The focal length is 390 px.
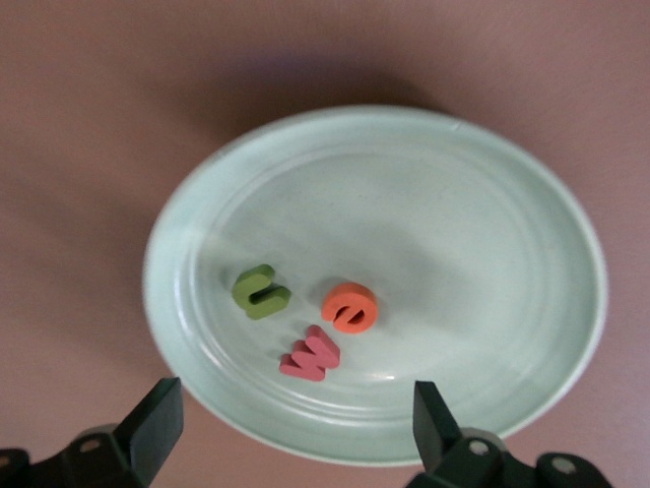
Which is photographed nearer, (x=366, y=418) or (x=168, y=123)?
(x=168, y=123)

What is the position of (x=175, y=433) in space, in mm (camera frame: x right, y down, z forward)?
(-56, 69, 142)

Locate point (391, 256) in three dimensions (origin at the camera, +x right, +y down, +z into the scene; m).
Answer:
(0.029, 0.005, 0.180)

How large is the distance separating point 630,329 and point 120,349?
27.7cm

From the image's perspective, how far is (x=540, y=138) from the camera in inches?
6.02

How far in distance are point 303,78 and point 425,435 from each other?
0.14 m

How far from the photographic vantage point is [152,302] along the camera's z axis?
0.589 feet

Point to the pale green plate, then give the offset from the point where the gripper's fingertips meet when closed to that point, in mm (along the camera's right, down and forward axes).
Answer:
[457,225], offset (67, -68, 5)

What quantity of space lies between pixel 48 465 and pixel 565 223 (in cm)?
18.1

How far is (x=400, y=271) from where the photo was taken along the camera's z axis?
18.4 cm

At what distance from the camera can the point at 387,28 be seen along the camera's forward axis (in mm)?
139

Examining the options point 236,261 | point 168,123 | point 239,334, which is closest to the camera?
point 168,123

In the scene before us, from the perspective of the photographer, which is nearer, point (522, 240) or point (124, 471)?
point (124, 471)

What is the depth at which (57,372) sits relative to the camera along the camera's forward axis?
248 mm

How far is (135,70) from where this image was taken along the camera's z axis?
154 millimetres

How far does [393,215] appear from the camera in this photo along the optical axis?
0.555 feet

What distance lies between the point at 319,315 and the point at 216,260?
0.190 ft

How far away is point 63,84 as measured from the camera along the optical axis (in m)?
0.16
